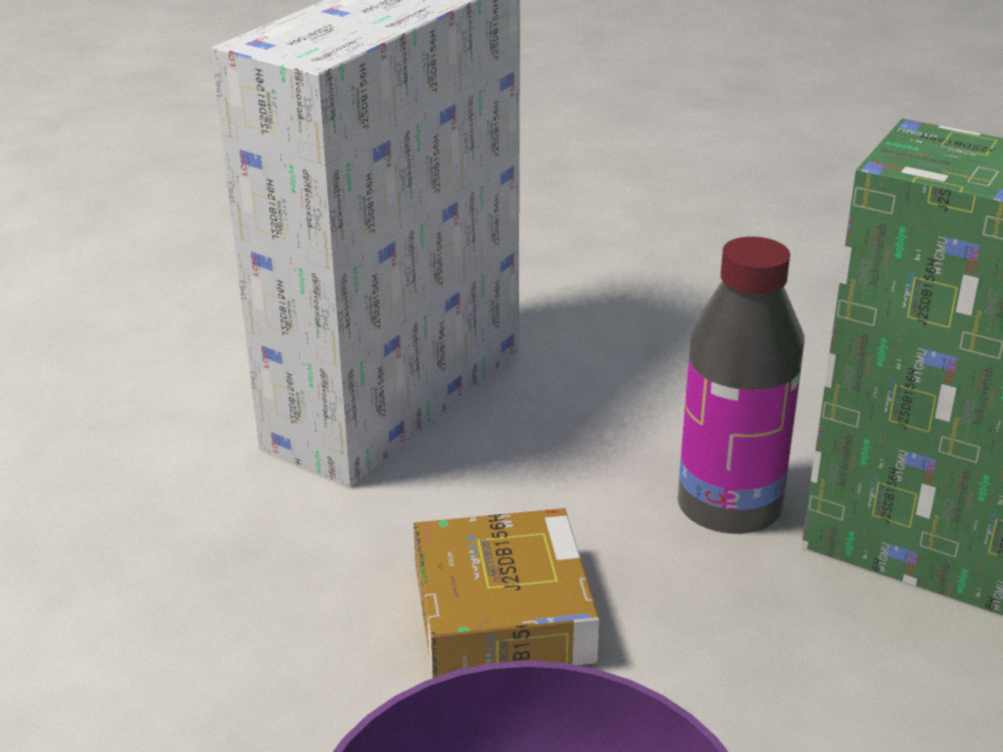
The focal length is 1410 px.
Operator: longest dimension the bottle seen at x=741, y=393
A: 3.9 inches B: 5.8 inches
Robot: B
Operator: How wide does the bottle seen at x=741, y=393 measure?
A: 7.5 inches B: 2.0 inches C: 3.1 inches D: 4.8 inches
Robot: B
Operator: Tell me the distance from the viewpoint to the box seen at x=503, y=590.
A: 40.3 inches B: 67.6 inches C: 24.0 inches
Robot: C
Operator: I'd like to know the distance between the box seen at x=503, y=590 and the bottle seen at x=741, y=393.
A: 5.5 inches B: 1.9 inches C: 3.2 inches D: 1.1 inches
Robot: A
